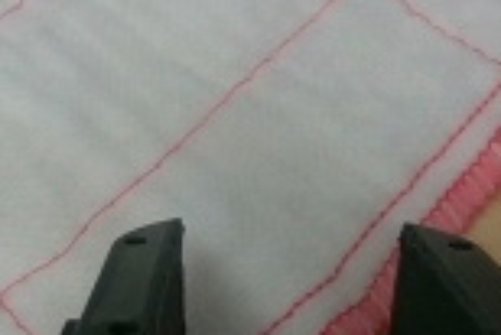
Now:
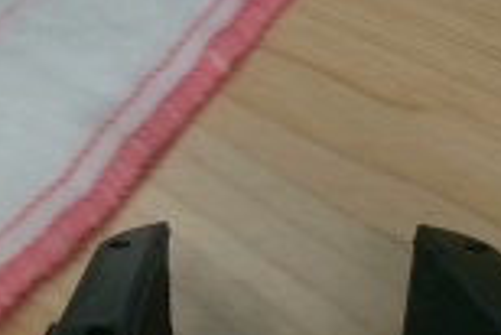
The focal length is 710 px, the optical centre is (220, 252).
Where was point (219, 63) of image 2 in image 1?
out of view
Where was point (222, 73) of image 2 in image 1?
out of view
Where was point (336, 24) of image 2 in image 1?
out of view
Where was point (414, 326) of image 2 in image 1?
on the gripper
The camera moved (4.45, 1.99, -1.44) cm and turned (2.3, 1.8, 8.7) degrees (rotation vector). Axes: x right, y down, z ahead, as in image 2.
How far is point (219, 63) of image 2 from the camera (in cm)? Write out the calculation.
Match in image 1: out of view, so can't triangulate
Estimated depth ≈ 14.2 cm
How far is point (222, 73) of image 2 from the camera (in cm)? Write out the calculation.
Match in image 1: out of view, so can't triangulate
Estimated depth ≈ 14.1 cm
